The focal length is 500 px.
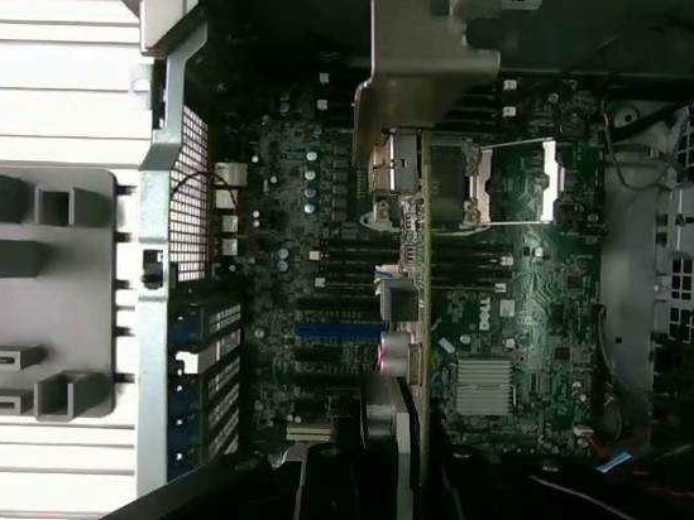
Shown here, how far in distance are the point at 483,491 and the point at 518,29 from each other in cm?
31.1

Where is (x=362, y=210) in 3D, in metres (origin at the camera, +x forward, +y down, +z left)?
(0.397, -0.040, -0.012)

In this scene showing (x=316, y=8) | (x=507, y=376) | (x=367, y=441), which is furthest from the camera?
(x=507, y=376)

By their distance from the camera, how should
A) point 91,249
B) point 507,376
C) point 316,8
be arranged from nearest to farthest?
point 316,8
point 507,376
point 91,249

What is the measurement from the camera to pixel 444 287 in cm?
39.4

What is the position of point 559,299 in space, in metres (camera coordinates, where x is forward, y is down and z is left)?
(0.395, 0.032, -0.171)

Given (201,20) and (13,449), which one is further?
(13,449)

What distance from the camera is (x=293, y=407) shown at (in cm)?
40.0

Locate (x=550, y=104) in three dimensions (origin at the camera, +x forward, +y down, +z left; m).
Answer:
(0.394, -0.125, -0.163)

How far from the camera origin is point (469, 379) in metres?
0.391

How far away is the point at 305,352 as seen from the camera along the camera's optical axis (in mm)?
399

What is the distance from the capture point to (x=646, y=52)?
0.343m

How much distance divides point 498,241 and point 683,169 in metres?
0.161

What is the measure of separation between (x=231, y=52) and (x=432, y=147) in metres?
0.166

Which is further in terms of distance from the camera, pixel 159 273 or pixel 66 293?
pixel 66 293

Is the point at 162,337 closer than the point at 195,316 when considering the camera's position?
Yes

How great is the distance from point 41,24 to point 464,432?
0.489 meters

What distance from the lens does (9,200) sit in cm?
40.5

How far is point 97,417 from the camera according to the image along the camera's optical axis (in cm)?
42.0

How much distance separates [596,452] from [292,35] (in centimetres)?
39.2

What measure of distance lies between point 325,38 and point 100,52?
209 mm

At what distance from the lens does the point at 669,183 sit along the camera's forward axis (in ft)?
1.315

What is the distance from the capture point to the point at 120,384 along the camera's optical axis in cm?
42.5
